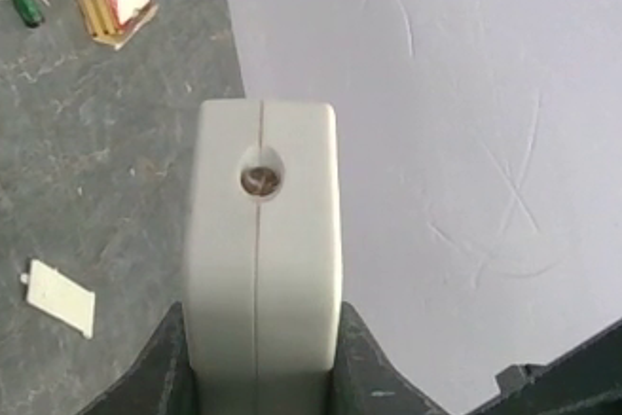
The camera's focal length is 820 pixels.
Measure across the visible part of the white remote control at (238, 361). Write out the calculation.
Actual size ≈ 2.0 cm
Edges: (188, 359), (332, 365)
Size in the image = √((332 - 188)² + (365 - 359)²) = 144 px
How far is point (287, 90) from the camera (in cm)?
83.6
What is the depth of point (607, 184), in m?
0.767
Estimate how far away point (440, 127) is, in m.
0.801
